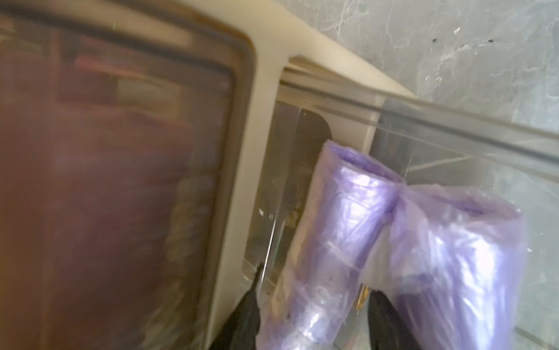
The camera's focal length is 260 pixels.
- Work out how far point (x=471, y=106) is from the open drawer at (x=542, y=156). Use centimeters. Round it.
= 5
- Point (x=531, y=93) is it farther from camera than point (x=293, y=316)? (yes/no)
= yes
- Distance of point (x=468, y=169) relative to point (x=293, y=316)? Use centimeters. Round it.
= 15
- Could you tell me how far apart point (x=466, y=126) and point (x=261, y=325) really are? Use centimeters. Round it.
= 17
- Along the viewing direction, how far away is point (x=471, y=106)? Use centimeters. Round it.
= 16
